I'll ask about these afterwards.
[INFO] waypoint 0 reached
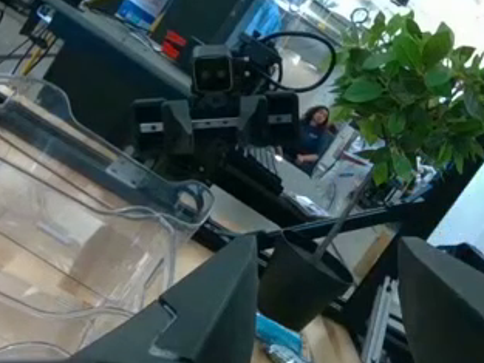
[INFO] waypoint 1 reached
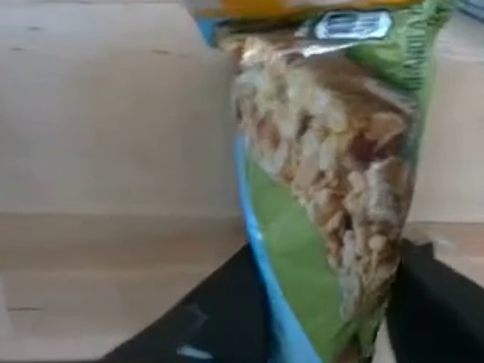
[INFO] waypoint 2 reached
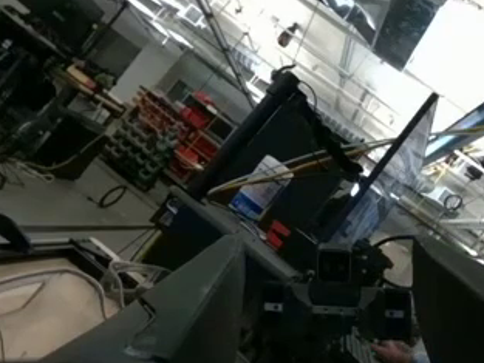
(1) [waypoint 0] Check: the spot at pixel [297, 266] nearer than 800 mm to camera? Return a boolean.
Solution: true
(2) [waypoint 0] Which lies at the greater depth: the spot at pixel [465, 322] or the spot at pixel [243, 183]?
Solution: the spot at pixel [243, 183]
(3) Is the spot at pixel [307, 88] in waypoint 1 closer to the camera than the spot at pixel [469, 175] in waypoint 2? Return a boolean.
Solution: true
